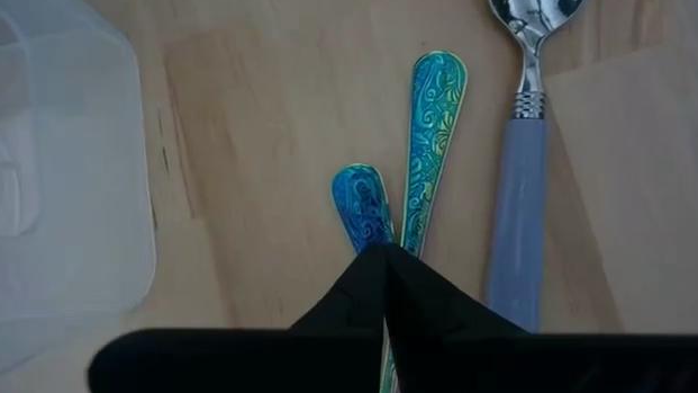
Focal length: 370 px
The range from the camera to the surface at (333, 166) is 14cm.
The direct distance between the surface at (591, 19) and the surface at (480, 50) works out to 4cm.
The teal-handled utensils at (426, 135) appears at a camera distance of 13cm.
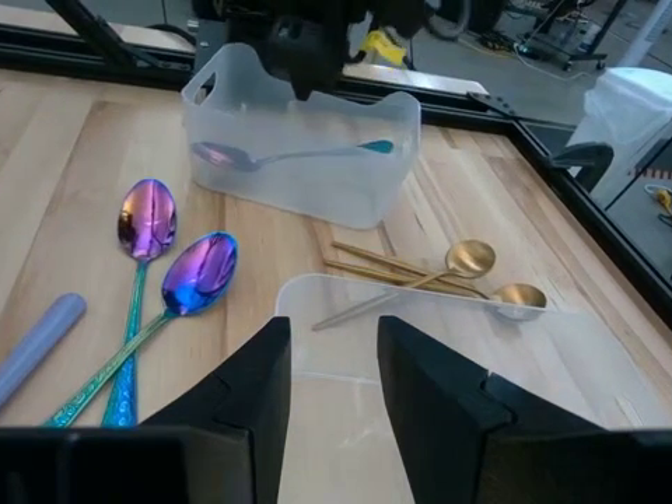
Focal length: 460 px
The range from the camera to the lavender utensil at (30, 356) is 24cm.
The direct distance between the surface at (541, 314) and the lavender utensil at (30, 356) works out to 37cm.
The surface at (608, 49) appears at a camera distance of 426cm.
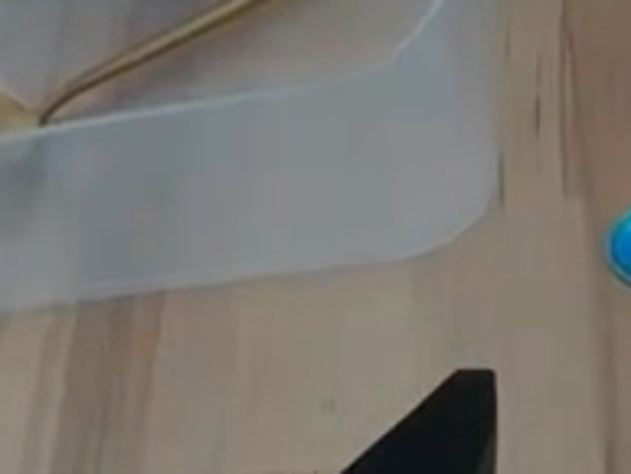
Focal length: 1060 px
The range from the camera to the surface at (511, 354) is 25cm.
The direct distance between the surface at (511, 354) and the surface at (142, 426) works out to 9cm.
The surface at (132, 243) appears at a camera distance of 28cm.
